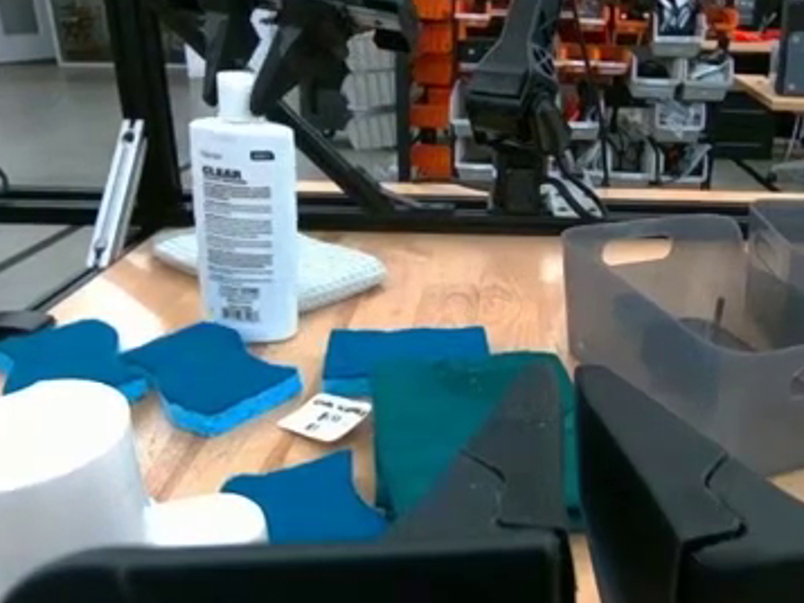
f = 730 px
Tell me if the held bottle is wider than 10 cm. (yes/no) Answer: no
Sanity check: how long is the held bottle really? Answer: Maybe 17.4 cm.
